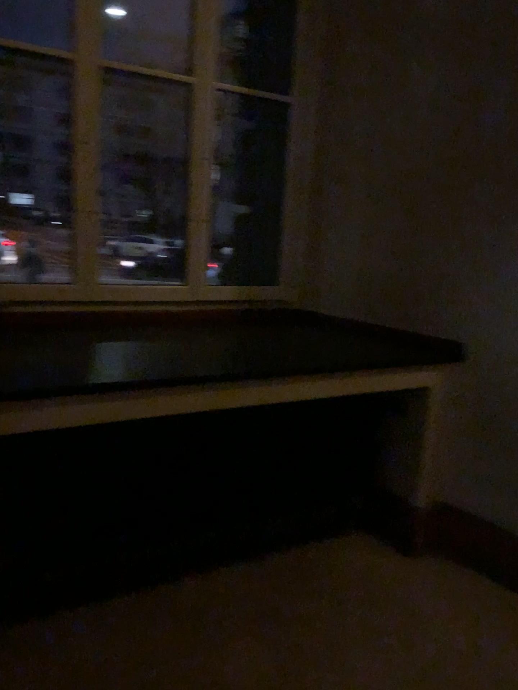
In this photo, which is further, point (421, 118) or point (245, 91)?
point (245, 91)

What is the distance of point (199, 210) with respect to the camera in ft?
9.24

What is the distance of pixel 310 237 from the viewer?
3.03 m

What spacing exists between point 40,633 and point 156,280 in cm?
161

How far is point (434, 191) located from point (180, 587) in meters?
1.93

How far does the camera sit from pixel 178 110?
2.70 meters

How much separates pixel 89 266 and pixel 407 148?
1.53 m

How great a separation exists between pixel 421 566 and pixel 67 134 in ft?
7.88

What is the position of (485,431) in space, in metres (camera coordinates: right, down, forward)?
(0.96, 0.39, 2.41)

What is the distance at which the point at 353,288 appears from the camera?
286cm

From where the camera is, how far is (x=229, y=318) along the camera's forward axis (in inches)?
119

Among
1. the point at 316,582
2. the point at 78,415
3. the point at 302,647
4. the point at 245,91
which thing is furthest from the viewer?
the point at 245,91

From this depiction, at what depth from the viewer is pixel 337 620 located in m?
2.07

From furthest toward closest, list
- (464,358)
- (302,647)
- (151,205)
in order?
(151,205) → (464,358) → (302,647)

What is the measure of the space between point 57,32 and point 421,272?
1.85 meters

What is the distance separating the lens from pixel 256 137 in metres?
3.12

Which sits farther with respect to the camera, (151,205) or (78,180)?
(151,205)

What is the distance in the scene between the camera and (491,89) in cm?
225

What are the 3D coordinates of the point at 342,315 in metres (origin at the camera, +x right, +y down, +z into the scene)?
(0.43, -0.11, 2.91)

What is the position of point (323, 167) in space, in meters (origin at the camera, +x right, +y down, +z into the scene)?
(0.34, -0.87, 2.94)

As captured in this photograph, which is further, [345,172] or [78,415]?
[345,172]

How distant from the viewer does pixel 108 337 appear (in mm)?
2389

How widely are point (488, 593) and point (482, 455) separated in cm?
54
